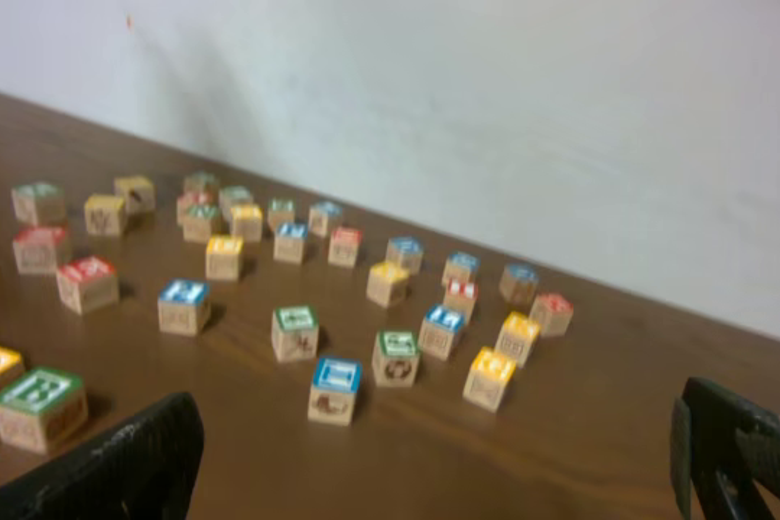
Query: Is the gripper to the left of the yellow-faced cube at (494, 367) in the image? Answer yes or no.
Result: Yes
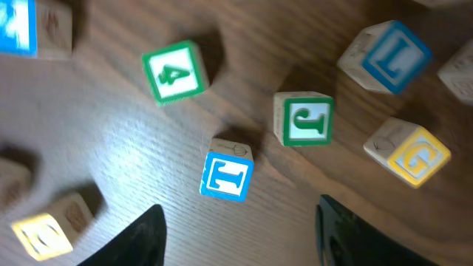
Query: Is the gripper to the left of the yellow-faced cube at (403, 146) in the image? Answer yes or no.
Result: Yes
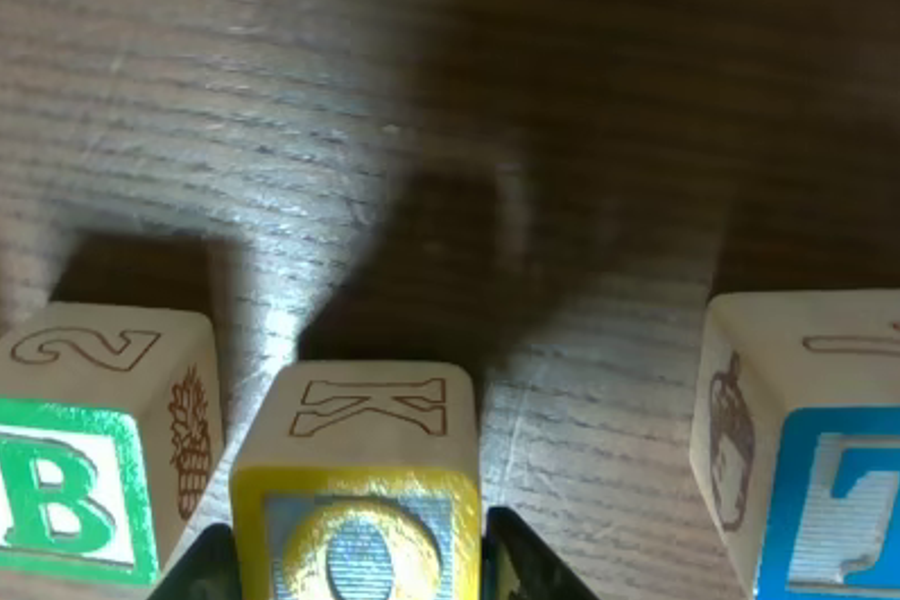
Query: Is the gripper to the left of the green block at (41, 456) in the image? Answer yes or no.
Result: No
